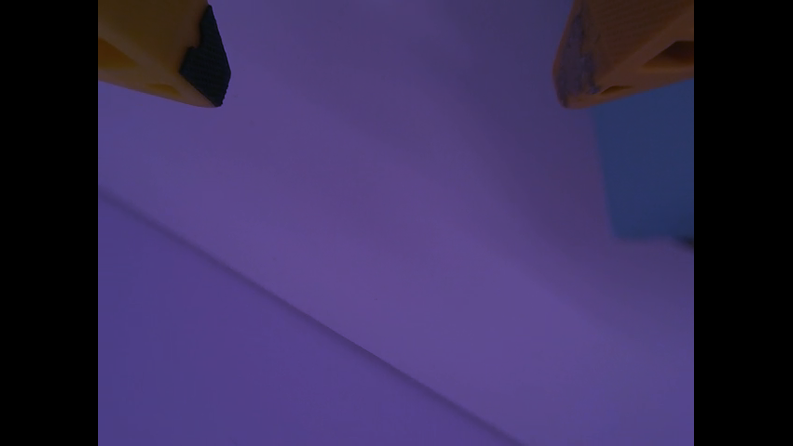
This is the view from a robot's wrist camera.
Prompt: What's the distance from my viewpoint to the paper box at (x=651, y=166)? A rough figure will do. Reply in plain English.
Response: Its depth is about 213 millimetres.

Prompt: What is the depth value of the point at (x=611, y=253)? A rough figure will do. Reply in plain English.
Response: The point at (x=611, y=253) sits about 315 millimetres away.

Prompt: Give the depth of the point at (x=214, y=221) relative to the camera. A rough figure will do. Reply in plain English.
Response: The depth is 458 millimetres.

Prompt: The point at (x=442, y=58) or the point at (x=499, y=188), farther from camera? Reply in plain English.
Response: The point at (x=499, y=188), I'd say.

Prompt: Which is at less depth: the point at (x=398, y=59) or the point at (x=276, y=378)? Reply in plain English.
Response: The point at (x=398, y=59), it seems.

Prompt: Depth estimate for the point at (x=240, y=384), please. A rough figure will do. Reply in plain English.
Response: 421 millimetres, roughly.

